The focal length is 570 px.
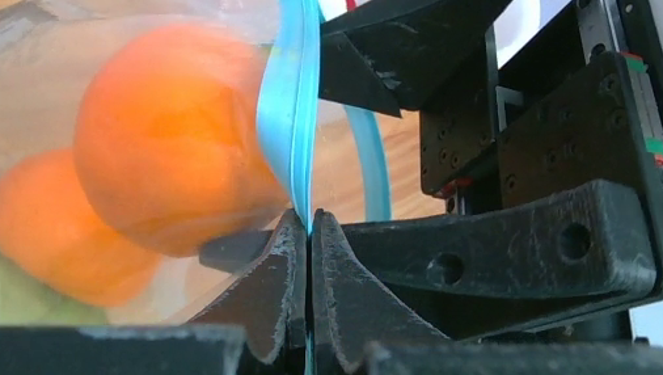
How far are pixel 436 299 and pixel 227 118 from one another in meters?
0.076

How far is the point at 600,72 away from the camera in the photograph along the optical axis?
0.454 feet

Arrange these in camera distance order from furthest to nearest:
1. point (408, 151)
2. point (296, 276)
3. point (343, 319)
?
point (408, 151) > point (296, 276) > point (343, 319)

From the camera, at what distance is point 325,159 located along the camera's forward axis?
19.45 inches

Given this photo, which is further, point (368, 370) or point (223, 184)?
point (223, 184)

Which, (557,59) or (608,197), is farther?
(557,59)

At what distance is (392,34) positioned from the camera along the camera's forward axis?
0.612 feet

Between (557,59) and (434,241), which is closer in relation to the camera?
(434,241)

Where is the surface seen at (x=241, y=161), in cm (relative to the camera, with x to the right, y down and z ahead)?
(-2.5, -0.7, 15.9)

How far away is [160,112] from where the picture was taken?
0.161 metres

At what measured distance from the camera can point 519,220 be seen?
131mm

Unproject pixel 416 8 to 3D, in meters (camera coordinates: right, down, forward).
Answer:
(0.027, -0.057, 0.177)

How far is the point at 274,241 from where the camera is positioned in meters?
0.118

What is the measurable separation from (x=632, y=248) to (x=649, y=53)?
0.182 ft

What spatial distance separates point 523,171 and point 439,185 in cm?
4.8

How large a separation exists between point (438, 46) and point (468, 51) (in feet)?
0.038

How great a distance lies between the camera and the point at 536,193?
0.154 m

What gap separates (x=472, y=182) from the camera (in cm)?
20.1

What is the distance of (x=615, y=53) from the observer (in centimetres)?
13.6

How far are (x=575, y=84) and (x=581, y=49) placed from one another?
0.108 ft

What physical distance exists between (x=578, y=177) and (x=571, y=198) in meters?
0.022

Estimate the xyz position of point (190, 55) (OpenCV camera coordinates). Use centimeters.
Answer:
(-4.3, -4.0, 16.8)

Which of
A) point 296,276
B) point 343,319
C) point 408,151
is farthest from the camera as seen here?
point 408,151
